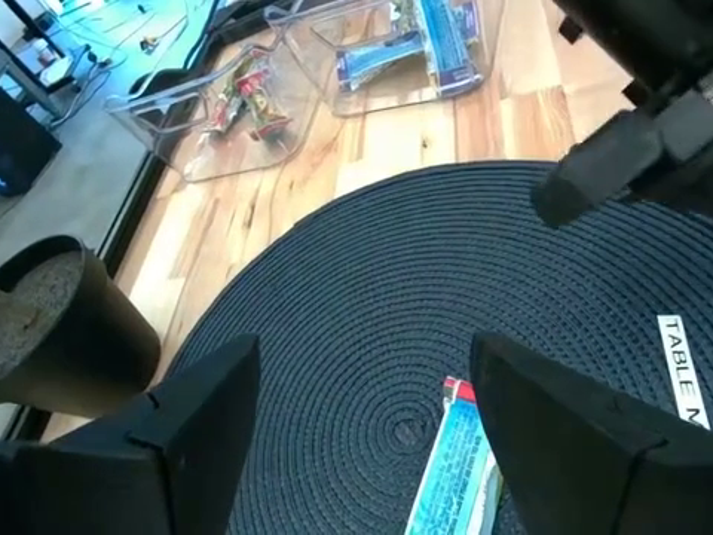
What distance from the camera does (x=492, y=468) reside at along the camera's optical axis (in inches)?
8.23

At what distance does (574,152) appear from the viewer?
0.571 feet

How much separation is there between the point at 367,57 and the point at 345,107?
49mm

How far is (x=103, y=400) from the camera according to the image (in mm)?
316

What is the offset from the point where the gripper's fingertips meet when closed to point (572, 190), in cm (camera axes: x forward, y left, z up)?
(6.5, -7.3, 4.7)

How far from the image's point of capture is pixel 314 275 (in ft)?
1.109

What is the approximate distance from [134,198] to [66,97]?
3.792m

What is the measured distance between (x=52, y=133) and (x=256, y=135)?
3579 millimetres

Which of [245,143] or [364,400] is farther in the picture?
[245,143]

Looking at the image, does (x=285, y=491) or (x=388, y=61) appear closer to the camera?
(x=285, y=491)

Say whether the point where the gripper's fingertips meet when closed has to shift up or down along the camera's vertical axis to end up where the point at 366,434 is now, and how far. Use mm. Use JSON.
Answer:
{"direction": "down", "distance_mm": 68}

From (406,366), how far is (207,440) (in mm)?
206

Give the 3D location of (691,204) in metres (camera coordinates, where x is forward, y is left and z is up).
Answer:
(0.205, -0.137, 0.026)

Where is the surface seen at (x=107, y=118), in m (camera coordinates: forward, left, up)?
(3.042, 1.630, 0.978)

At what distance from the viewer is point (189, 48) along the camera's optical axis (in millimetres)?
630

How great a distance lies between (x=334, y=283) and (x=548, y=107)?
197mm

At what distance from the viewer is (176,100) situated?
0.489 m

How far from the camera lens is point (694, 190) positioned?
19.8cm

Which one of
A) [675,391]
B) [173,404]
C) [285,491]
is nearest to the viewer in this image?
[173,404]

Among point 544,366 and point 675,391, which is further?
point 675,391

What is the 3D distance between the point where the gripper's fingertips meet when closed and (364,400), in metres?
0.166

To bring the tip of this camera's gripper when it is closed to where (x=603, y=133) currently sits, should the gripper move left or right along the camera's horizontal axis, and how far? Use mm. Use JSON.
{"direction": "right", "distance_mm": 82}

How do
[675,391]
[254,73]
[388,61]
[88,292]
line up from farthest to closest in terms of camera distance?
[254,73], [388,61], [88,292], [675,391]

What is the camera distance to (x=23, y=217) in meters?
2.669

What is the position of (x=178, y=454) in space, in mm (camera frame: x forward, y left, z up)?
(62, 24, -25)

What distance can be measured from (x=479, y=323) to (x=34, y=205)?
314.9 centimetres

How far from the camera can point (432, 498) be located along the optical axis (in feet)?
0.677
